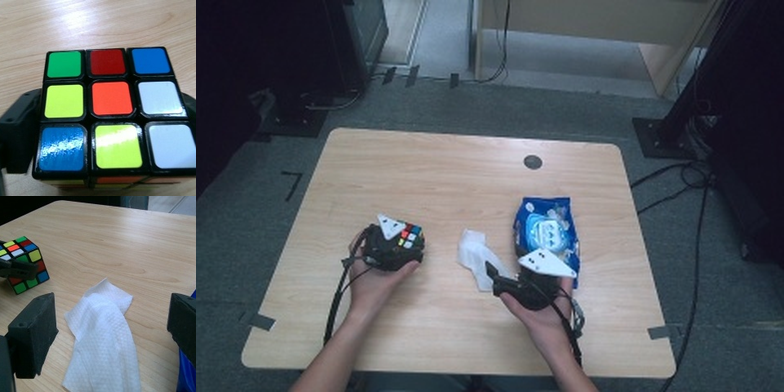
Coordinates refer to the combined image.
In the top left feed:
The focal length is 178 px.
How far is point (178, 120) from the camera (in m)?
0.06
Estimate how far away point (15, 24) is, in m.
0.18
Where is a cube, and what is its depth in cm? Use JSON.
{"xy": [112, 110], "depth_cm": 6.5}
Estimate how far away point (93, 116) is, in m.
0.06
